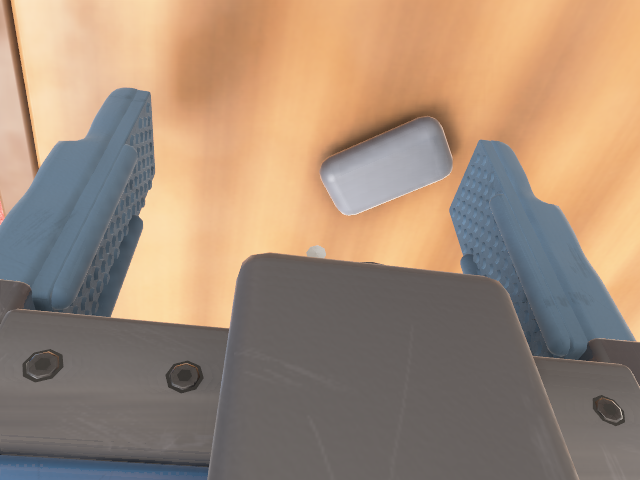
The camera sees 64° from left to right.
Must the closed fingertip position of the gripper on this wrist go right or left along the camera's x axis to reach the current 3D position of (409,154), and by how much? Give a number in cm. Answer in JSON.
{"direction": "right", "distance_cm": 3.2}

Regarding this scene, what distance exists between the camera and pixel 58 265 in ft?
0.298

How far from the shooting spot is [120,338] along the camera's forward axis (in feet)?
0.231

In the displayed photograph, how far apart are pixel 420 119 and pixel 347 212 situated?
0.041 meters

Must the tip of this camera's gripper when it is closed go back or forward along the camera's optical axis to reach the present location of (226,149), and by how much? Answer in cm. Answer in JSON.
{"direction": "forward", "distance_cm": 2.2}

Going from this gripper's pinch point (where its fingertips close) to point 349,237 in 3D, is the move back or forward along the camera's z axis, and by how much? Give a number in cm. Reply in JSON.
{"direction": "forward", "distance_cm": 5.2}

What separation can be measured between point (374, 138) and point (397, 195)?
0.022m

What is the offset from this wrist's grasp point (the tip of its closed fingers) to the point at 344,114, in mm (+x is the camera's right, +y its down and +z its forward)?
(10, -17, 17)

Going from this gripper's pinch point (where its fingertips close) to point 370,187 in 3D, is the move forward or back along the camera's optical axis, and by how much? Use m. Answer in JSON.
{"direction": "forward", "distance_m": 0.023}

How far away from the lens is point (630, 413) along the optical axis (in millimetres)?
75

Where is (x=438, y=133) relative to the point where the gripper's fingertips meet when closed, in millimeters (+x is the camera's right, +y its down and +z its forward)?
(41, -9, 13)

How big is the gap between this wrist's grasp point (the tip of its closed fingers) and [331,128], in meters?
0.025

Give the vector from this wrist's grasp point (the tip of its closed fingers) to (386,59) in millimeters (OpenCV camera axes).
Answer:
(23, -31, 6)

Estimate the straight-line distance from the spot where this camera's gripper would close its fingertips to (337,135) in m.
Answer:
0.026

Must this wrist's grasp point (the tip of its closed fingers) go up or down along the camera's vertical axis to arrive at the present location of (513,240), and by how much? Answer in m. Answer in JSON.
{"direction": "down", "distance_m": 0.026}

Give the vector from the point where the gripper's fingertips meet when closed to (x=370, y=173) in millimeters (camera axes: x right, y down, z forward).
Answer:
(19, 3, 19)

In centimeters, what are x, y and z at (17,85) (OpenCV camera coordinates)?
(-9.4, -4.8, 15.9)

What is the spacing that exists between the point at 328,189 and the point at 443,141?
0.042m

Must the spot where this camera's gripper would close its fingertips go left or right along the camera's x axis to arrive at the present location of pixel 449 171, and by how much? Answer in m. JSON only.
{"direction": "right", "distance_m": 0.047}

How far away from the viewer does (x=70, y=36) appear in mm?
151
